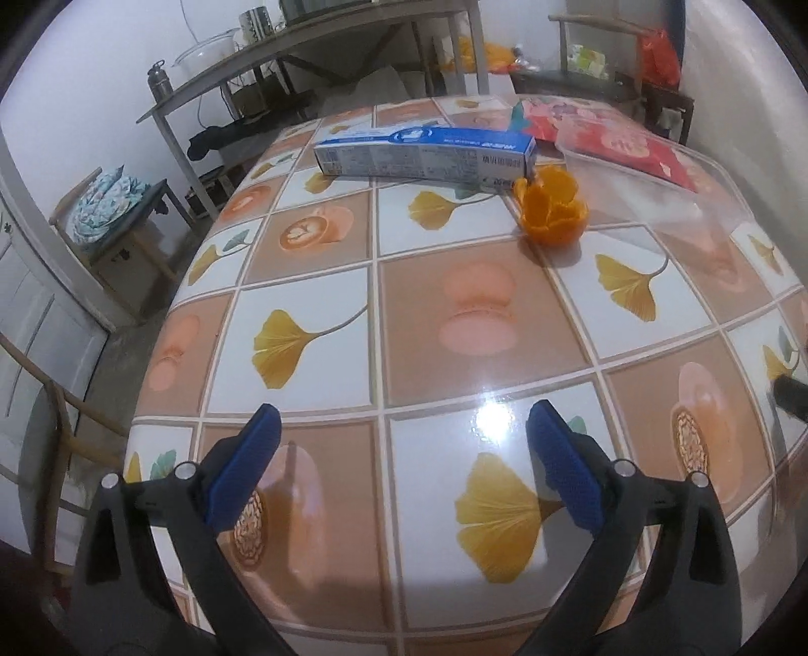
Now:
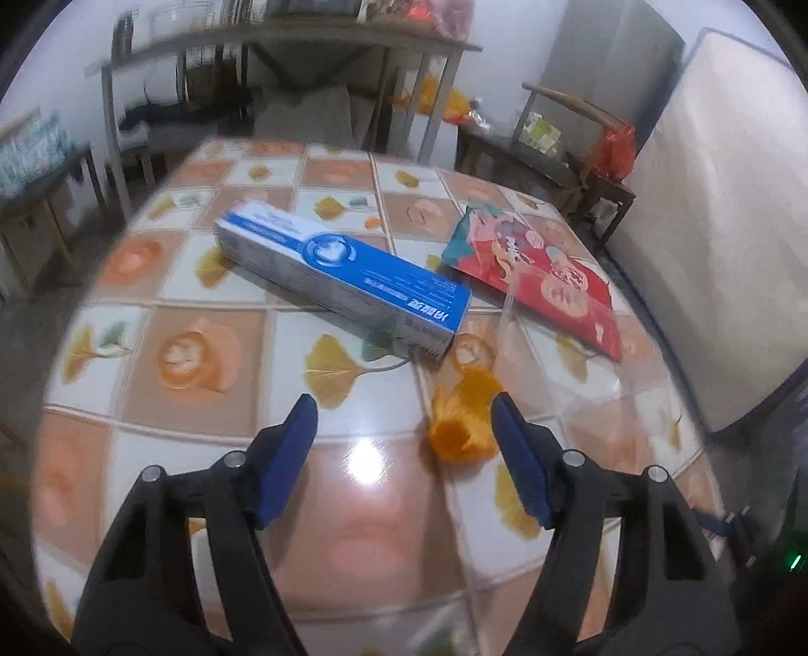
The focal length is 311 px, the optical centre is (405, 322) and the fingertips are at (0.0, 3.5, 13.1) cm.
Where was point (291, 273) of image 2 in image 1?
[384, 158]
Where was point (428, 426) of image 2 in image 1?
[522, 230]
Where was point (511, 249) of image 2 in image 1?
[566, 119]
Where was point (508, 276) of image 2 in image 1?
[567, 135]
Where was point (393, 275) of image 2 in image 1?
[465, 135]
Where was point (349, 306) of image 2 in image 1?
[436, 165]
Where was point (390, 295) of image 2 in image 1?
[465, 143]
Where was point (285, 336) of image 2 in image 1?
[389, 199]
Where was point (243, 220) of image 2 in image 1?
[336, 139]
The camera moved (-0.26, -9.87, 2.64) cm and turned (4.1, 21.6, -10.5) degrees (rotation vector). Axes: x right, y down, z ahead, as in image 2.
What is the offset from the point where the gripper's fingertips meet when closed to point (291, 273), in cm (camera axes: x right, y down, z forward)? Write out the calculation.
In image 1: (384, 158)
Lens distortion: too large to triangulate
Depth by eye ≈ 20.4 cm
Right of the camera ≈ -7.9 cm
Down from the camera ≈ -3.4 cm
From the fingertips = (right, down, depth) − fingertips = (-7.9, -3.4, 20.4) − (0.0, 3.5, 13.1) = (-7.9, -6.9, 7.3) cm
Between the fingers? no
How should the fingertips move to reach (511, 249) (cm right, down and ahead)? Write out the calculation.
In image 1: (566, 119)
Lens distortion: too large to triangulate
Depth by eye ≈ 28.6 cm
Right of the camera ≈ 10.4 cm
Down from the camera ≈ -7.2 cm
From the fingertips = (right, down, depth) − fingertips = (10.4, -7.2, 28.6) − (0.0, 3.5, 13.1) = (10.4, -10.7, 15.5) cm
Between the fingers? no
